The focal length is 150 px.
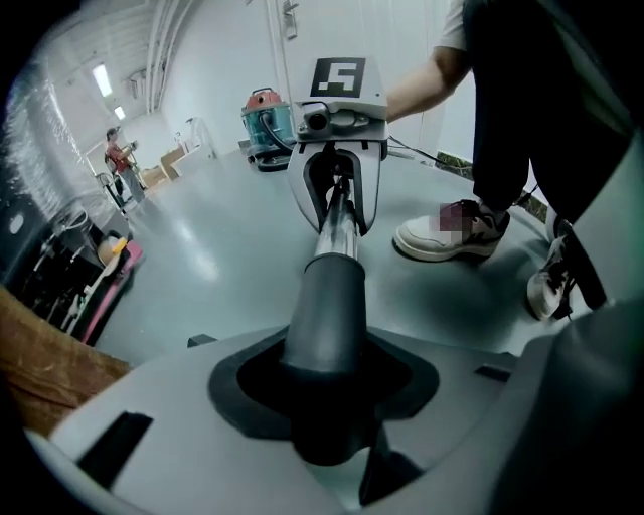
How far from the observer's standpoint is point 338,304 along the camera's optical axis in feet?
0.274

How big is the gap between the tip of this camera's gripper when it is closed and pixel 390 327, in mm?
149

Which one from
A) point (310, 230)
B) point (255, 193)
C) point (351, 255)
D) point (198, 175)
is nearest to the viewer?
point (351, 255)

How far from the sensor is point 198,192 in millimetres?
660

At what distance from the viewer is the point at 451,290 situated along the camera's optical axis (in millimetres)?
233

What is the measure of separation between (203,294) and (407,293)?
1.282 feet

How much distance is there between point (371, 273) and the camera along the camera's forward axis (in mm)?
274

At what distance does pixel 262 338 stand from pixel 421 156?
1064 mm

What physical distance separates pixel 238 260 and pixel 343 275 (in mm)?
296

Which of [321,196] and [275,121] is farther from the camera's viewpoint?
[275,121]

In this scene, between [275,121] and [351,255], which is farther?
[275,121]

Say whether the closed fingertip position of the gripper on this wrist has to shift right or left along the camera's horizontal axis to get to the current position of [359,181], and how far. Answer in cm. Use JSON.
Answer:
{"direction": "right", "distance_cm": 2.9}

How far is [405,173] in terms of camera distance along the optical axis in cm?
59.9

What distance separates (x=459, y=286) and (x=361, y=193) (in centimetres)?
28.0

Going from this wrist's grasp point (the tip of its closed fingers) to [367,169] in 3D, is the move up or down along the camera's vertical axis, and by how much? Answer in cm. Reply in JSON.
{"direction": "up", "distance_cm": 13.7}

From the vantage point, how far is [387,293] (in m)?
0.245

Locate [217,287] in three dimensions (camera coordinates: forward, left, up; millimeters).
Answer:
(269, 212, -70)

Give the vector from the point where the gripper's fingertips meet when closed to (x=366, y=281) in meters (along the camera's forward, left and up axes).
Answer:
(0.153, -0.072, 0.003)

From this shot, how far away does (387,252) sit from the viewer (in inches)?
11.98

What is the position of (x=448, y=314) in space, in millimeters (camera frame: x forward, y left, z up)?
(206, -216, -106)

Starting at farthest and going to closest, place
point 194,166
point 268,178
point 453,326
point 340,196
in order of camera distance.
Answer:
1. point 194,166
2. point 268,178
3. point 453,326
4. point 340,196

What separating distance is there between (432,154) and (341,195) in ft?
2.971

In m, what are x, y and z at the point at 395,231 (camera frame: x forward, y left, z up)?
(0.316, -0.164, 0.047)

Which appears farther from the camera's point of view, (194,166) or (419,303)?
(194,166)

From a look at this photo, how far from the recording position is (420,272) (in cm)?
26.6

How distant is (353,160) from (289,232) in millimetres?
253

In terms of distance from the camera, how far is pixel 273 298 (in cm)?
25.1
